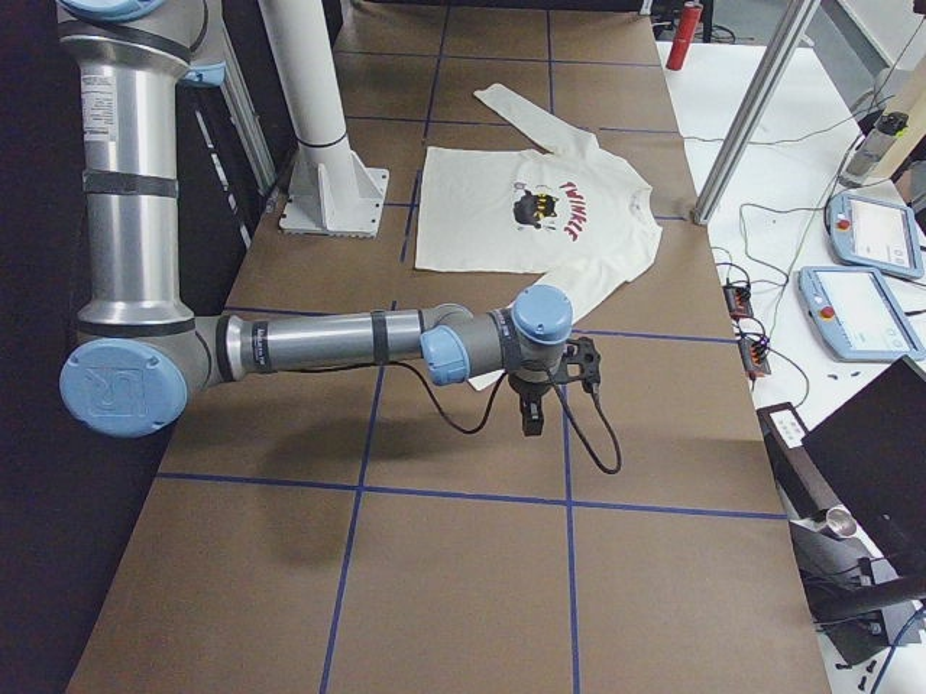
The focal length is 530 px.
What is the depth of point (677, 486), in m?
1.028
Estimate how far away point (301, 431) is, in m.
1.090
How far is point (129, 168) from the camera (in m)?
0.547
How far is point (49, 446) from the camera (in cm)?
82.1
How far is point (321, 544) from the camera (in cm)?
96.3
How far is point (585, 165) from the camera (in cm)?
157.2
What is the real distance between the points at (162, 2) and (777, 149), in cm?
189.9
